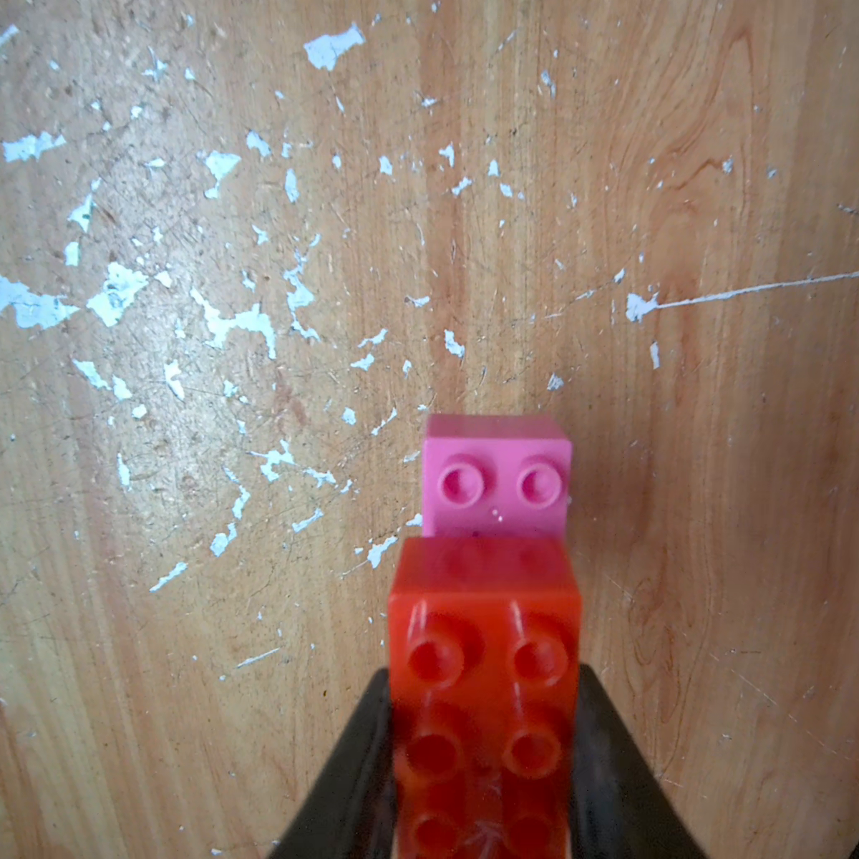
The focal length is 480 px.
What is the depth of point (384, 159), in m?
0.172
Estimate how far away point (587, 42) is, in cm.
16.9
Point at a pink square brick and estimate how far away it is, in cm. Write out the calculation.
Position in the image: (496, 477)
Edge pixels: (422, 474), (569, 479)
Span in pixels = sqrt((569 - 422)**2 + (479 - 474)**2) = 147 px
Physical span ~ 2.8 cm
Distance = focal length * physical span / span in pixels = 480 * 2.8 / 147 = 9.1 cm
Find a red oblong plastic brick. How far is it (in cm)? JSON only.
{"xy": [482, 595], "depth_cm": 7.6}
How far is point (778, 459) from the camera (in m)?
0.218
